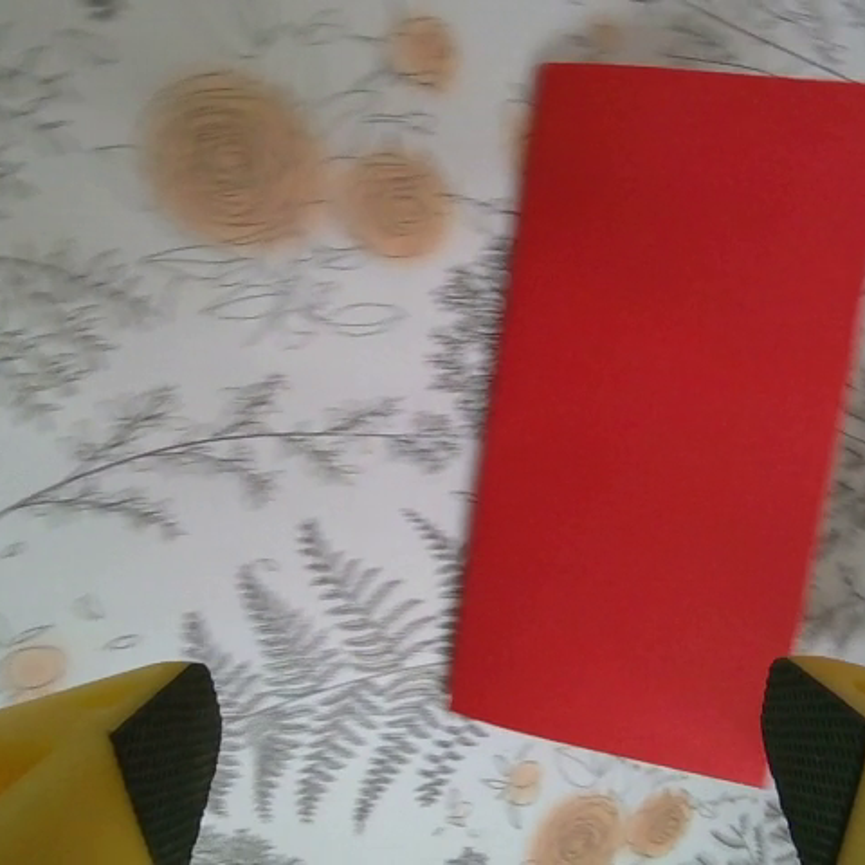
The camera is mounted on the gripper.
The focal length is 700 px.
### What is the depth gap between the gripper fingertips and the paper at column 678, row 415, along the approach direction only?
~10.6 centimeters

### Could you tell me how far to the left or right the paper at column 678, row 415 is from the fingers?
right by 5.3 centimeters

